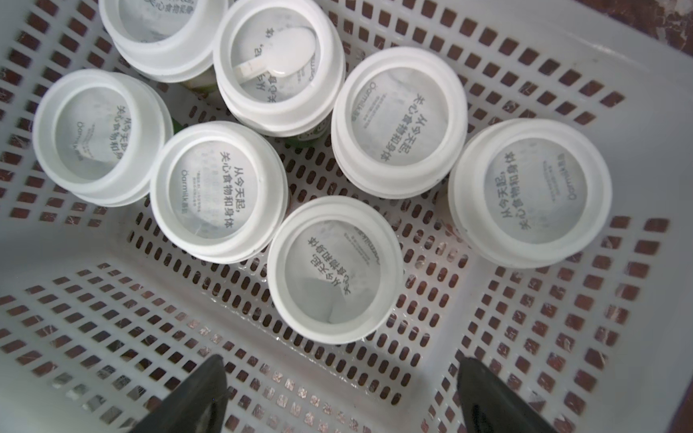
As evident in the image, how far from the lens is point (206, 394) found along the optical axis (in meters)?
0.082

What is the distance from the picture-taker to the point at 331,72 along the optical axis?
0.459 feet

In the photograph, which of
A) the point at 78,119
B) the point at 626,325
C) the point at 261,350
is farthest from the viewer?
the point at 261,350

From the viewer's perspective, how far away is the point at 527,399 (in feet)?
0.460

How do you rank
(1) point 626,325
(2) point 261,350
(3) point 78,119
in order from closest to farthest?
(1) point 626,325, (3) point 78,119, (2) point 261,350

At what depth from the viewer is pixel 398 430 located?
0.200 metres

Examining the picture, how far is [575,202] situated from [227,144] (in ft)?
0.575

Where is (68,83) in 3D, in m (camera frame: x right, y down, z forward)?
(-0.151, -0.067, 0.142)

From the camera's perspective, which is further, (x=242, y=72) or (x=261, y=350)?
(x=261, y=350)

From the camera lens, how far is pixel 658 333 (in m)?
0.110

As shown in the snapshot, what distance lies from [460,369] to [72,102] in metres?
0.226

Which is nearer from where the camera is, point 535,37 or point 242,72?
point 535,37

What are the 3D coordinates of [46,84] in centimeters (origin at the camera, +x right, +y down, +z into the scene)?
(-17.7, -7.2, 15.4)

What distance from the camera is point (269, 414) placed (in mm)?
167

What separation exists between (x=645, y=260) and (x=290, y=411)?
205 millimetres

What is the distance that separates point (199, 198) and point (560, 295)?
0.202 m

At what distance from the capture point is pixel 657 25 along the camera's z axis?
0.218 metres

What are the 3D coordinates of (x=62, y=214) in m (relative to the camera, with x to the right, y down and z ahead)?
(-0.201, -0.001, 0.185)

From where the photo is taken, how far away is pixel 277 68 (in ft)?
0.477

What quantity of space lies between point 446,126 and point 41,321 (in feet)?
0.805

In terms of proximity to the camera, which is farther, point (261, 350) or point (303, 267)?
point (261, 350)

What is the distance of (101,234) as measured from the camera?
8.33 inches

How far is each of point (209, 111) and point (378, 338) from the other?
21.8 centimetres
